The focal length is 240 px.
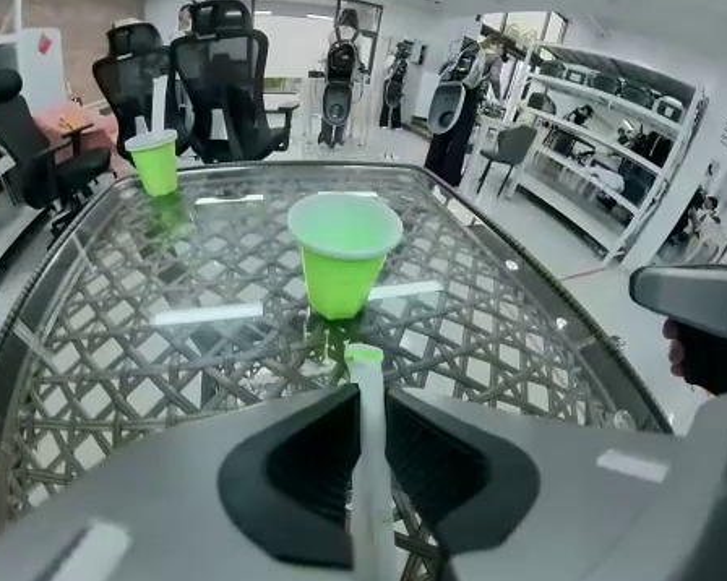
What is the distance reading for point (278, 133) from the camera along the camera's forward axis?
47.97 inches

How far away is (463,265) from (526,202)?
3024 mm

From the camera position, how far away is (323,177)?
0.393m

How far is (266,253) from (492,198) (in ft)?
8.947

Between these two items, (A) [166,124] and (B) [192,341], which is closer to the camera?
(B) [192,341]

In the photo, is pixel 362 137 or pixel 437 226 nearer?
pixel 437 226

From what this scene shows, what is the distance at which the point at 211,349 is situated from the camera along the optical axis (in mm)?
168

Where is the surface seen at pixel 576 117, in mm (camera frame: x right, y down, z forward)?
(4540, -3560, 3380)

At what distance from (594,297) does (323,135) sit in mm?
3170

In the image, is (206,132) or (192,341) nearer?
(192,341)

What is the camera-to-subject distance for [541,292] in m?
0.265

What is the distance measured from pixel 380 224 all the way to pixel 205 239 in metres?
0.214

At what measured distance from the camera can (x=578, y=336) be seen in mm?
222

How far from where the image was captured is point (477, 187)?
2316 mm

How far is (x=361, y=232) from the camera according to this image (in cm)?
16.5

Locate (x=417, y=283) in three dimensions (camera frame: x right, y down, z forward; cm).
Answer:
(5.7, -0.7, 25.1)

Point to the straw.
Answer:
(367,476)

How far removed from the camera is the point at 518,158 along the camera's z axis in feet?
6.511
